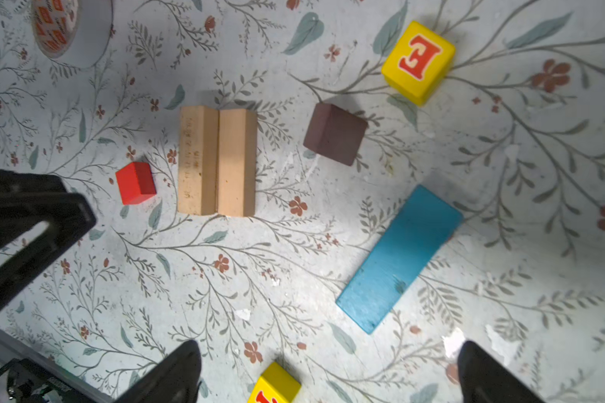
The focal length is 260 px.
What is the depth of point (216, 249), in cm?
22.5
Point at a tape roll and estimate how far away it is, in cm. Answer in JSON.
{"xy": [85, 7], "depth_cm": 23.7}
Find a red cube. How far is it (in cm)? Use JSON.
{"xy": [136, 184], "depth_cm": 23.6}
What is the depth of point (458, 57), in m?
0.150
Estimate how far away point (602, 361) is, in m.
0.133
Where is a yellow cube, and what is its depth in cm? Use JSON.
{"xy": [416, 67], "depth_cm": 14.0}
